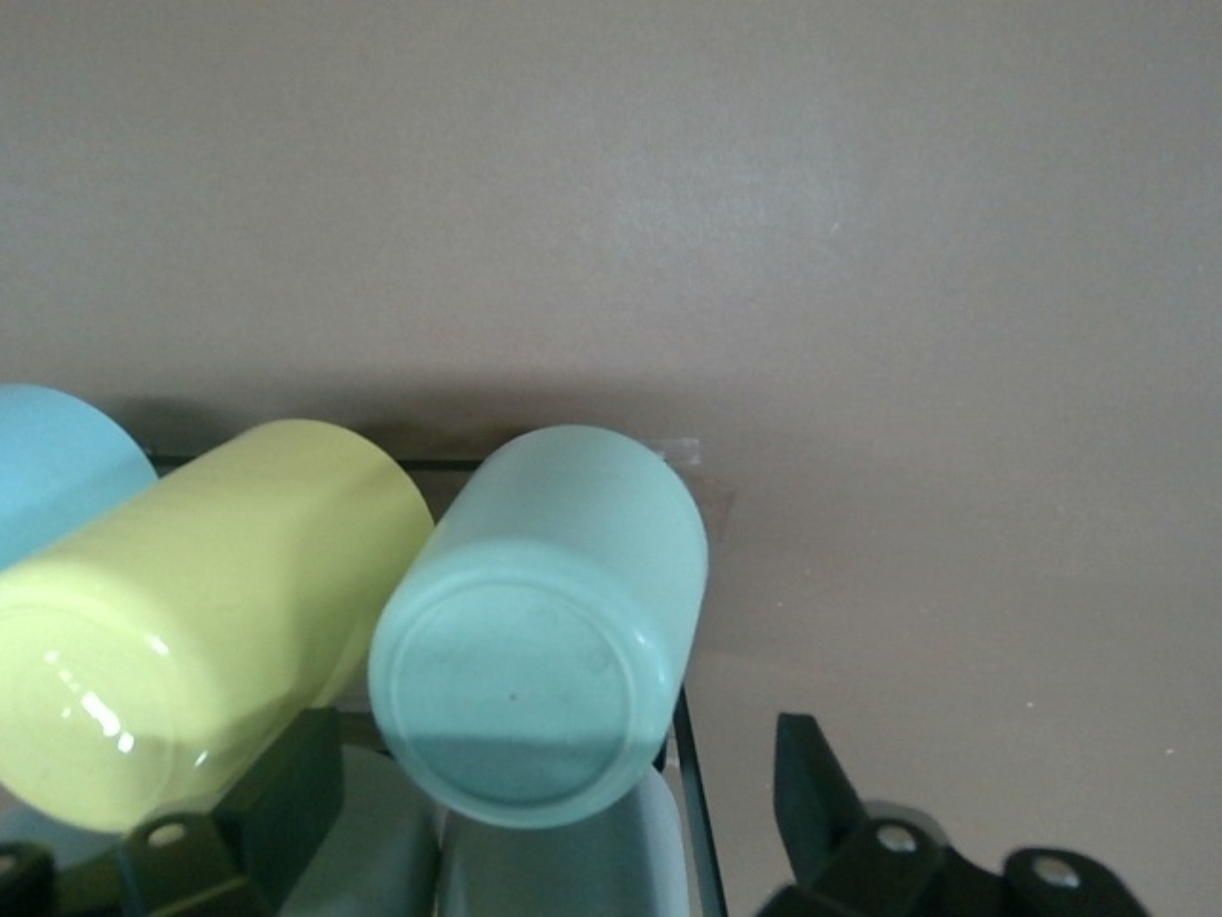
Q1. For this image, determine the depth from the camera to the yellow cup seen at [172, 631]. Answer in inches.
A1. 5.2 in

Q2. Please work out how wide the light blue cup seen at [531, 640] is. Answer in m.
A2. 0.058 m

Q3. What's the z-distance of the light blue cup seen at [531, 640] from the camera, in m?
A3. 0.138 m

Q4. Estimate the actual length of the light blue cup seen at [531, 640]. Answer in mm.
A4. 97 mm

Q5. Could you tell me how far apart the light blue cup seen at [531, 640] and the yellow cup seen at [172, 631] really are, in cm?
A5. 6.5 cm

